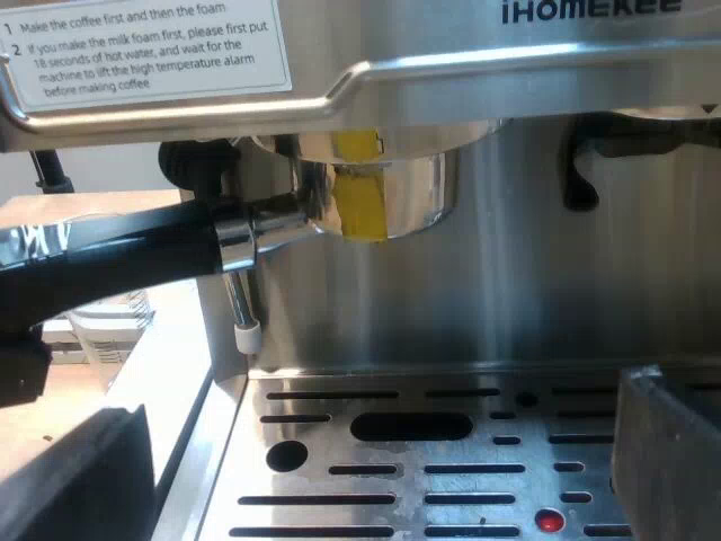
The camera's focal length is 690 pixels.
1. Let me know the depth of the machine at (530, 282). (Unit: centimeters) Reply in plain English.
That's 32.5 centimetres.
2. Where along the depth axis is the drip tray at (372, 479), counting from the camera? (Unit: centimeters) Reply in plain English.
I'd estimate 29.4 centimetres.
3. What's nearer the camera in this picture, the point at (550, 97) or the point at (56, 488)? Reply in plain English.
the point at (56, 488)
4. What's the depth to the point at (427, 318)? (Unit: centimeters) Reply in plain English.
I'd say 33.8 centimetres.
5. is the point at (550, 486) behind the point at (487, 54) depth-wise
yes
